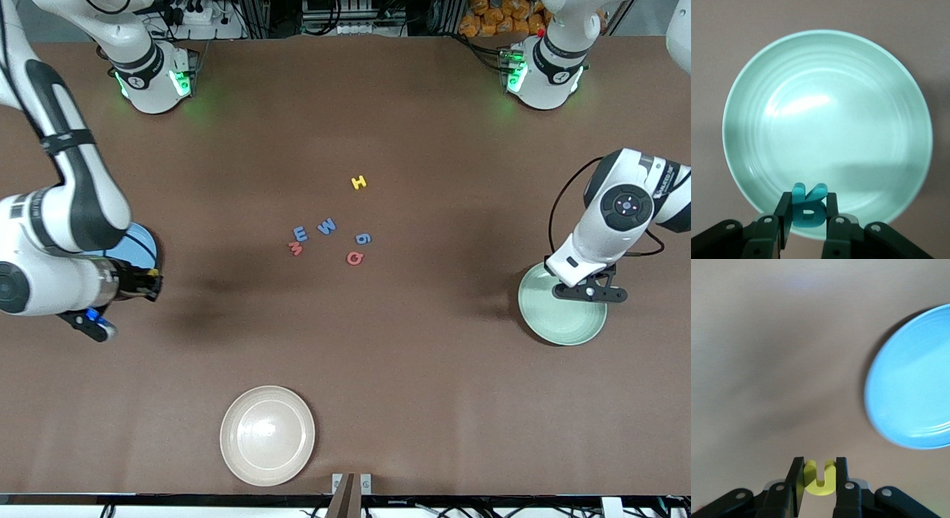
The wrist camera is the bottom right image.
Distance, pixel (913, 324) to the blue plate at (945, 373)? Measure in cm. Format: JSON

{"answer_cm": 8.4}

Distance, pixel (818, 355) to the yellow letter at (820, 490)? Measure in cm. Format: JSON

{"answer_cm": 15.7}

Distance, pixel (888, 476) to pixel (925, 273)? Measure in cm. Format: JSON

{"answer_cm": 30.7}

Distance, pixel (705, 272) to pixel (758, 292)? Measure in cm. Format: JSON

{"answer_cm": 5.2}

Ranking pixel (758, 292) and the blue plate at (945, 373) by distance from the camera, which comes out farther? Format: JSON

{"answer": "blue plate at (945, 373)"}

